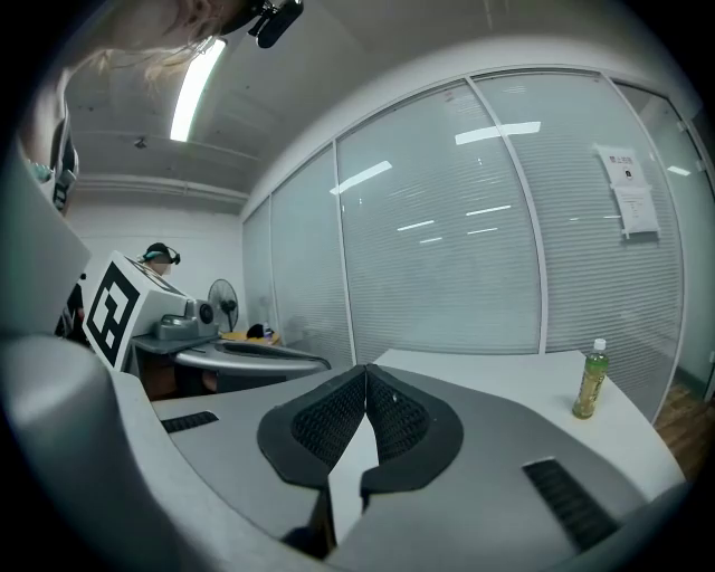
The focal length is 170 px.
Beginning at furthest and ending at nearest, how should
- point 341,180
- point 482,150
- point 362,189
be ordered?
point 341,180 > point 362,189 > point 482,150

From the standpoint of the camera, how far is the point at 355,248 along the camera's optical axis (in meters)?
1.087

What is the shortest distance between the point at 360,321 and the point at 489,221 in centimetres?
92.5

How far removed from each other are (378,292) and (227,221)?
2.865 meters

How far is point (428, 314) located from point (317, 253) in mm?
931

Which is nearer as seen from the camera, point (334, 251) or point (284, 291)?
point (334, 251)

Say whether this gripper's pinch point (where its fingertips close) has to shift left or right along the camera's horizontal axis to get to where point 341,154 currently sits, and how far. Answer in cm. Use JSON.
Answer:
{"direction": "left", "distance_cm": 17.2}

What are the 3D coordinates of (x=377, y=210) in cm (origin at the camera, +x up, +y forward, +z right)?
(45.9, 98.3, 7.9)

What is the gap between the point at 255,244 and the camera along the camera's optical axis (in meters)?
2.030

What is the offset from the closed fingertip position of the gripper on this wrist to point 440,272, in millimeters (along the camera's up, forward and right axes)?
(119, 693, 390)

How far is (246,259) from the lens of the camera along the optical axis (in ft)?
7.383

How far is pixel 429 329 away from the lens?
33.17 inches

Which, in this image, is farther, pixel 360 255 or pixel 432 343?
pixel 360 255

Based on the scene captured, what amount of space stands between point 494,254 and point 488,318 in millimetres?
301

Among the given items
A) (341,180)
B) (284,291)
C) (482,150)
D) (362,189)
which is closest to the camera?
(482,150)

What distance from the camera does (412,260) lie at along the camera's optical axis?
34.62 inches

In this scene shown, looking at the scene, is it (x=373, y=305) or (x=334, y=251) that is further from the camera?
(x=334, y=251)

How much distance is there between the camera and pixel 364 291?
1.067 meters

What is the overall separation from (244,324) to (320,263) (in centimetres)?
202.5

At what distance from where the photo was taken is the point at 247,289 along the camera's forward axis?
2260 millimetres

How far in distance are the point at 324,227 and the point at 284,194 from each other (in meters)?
0.828

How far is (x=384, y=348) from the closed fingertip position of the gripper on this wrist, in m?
0.964

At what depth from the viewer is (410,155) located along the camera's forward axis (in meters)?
0.830

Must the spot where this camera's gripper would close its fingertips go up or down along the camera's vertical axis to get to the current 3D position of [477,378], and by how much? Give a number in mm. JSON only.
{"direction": "down", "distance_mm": 299}

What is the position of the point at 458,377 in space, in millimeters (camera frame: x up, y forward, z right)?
(-358, 560, 368)

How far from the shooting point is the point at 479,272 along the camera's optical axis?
694 millimetres

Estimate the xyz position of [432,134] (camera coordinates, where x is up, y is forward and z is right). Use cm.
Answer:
(87.1, 74.1, 39.7)
